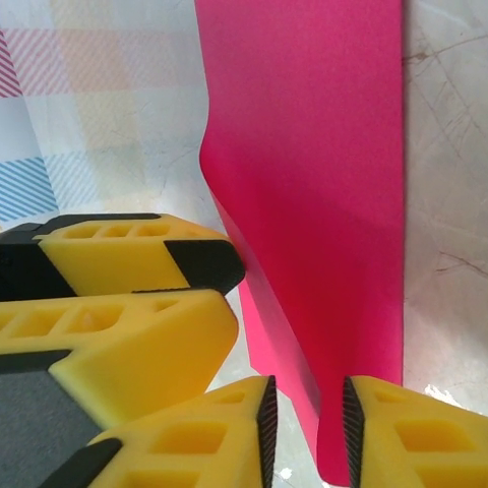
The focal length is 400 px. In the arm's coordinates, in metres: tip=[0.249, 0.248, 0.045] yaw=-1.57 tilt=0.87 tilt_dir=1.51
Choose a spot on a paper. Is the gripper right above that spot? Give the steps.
Paper: pixel (302, 153)
Going straight down, the gripper lands at: (403, 335)
Error right in the image: about -0.042 m
Error up in the image: about 0.046 m
Image right, in the arm's axes = (cos(yaw), sin(yaw)) = (cos(-1.57), sin(-1.57)) = (0.001, -1.000)
Image up, in the arm's axes = (-sin(yaw), cos(yaw)) = (1.000, 0.001)
Move = error right * image right + error up * image up = -0.042 * (0.001, -1.000) + 0.046 * (1.000, 0.001) = (0.046, 0.042) m
New position = tip + move = (0.249, 0.248) + (0.046, 0.042) = (0.295, 0.290) m
Length of the move = sqrt(0.046^2 + 0.042^2) = 0.062 m
Lined up (within 0.02 m)? 0.062 >= 0.02, so no
